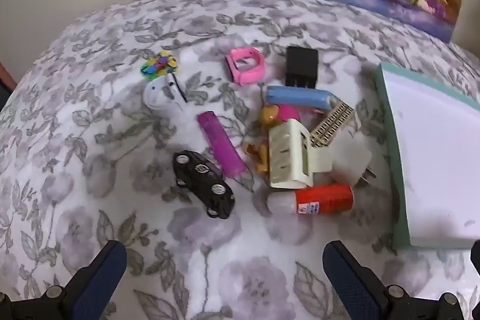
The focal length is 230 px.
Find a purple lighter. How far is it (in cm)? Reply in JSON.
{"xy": [227, 157], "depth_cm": 22.2}
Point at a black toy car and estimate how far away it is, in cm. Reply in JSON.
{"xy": [196, 174], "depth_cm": 19.5}
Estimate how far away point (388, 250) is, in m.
0.172
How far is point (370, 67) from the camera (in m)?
0.255
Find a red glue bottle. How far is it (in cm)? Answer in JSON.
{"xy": [336, 198], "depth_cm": 17.8}
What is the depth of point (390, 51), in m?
0.273
